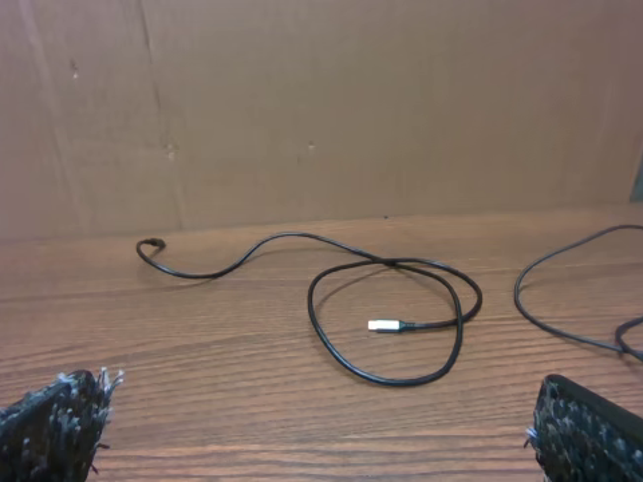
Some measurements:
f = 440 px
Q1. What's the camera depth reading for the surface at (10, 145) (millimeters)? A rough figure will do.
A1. approximately 584 mm

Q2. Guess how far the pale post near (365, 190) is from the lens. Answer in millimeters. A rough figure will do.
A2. can't see any pale post

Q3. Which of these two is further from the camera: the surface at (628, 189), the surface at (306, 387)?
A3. the surface at (628, 189)

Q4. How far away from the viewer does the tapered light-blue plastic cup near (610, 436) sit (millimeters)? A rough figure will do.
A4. can't see any tapered light-blue plastic cup

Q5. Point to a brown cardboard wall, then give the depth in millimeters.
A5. (303, 107), 574 mm

